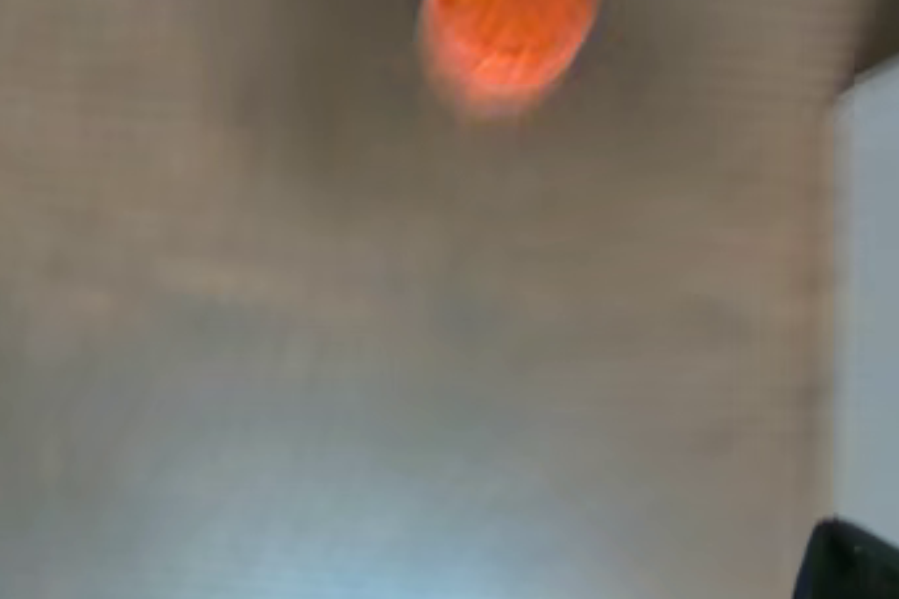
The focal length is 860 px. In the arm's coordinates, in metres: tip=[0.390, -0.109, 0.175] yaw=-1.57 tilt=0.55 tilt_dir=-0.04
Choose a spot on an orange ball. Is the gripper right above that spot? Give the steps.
Orange ball: at (508, 14)
Where the gripper would land: (359, 417)
Offset right in the image ~ 0.044 m
Offset up in the image ~ 0.128 m
Image right, in the arm's axes = (cos(yaw), sin(yaw)) = (cos(-1.57), sin(-1.57)) = (0.001, -1.000)
Image up, in the arm's axes = (-sin(yaw), cos(yaw)) = (1.000, 0.001)
Move = offset right * image right + offset up * image up = 0.044 * (0.001, -1.000) + 0.128 * (1.000, 0.001) = (0.128, -0.044) m
Goal = tip + move = (0.390, -0.109) + (0.128, -0.044) = (0.518, -0.153) m
Distance to move = sqrt(0.128**2 + (-0.044)**2) = 0.135 m
Lined up (within 0.02 m)? 0.135 >= 0.02, so no
